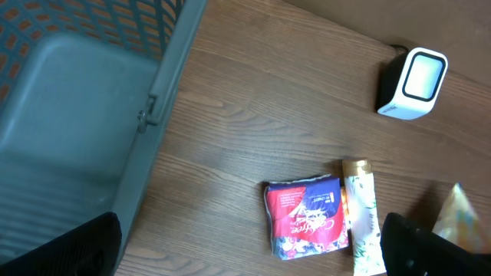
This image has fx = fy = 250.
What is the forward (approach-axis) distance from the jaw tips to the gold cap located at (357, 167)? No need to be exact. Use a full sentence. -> The remaining forward travel before the fingers are even with the gold cap located at (357, 167) is 30 cm.
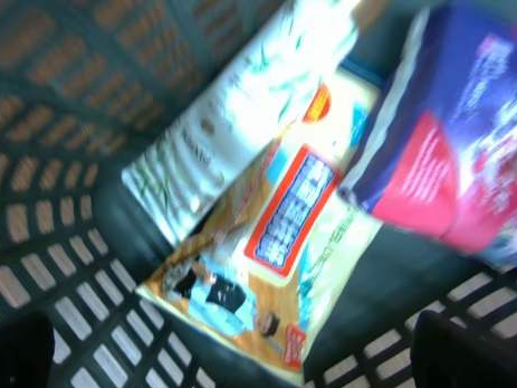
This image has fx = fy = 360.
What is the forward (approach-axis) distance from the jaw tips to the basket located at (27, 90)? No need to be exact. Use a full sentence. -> The remaining forward travel before the fingers are even with the basket located at (27, 90) is 9 cm.
